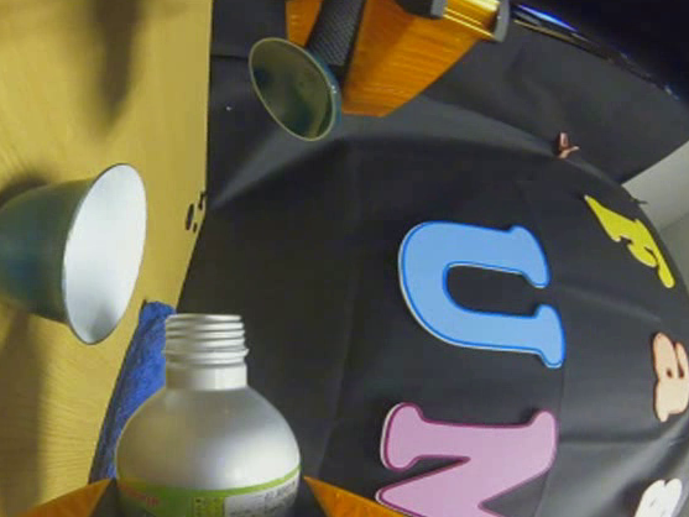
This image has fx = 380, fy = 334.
Question: Looking at this photo, what's the depth of the surface at (x=363, y=511)? In cm, please. Round it.
Answer: about 10 cm

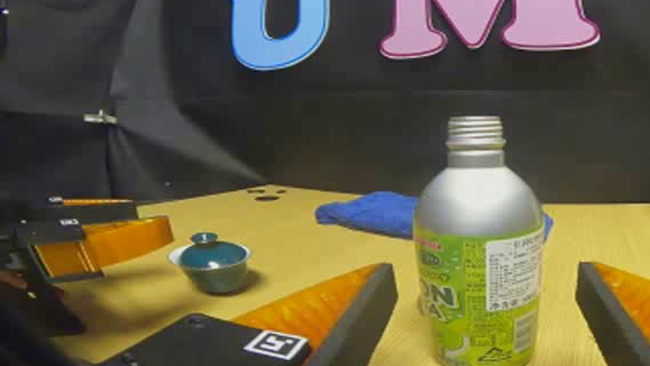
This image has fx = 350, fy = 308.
Question: Looking at this photo, what's the depth of the surface at (x=610, y=13)? In cm, please. Round it.
Answer: about 30 cm

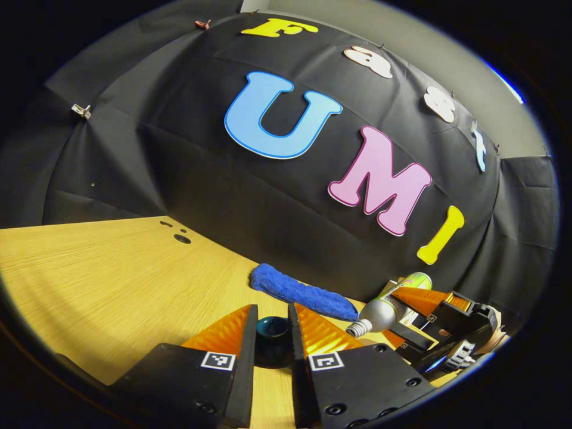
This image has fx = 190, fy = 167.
Question: Looking at this photo, what's the depth of the teacup lid near (x=273, y=339)? In cm, please. Round it.
Answer: about 10 cm

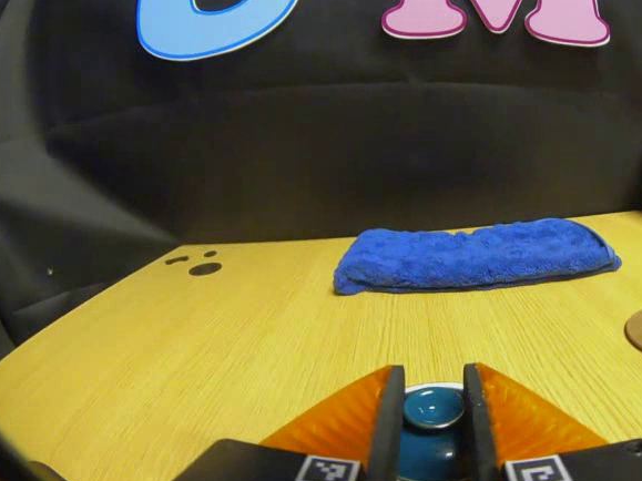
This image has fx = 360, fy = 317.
Question: Looking at this photo, what's the depth of the teacup lid near (x=434, y=409)? In cm, please. Round it.
Answer: about 12 cm

